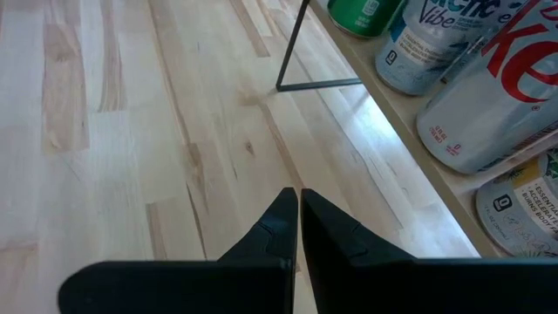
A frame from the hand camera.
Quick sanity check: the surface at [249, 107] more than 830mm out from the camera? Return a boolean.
False
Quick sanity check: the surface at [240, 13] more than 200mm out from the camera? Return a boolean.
True
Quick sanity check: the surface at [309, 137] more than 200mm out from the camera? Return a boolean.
True
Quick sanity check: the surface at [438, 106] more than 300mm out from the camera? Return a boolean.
False
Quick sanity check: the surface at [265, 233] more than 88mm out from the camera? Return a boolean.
False
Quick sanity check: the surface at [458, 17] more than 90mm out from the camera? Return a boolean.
True
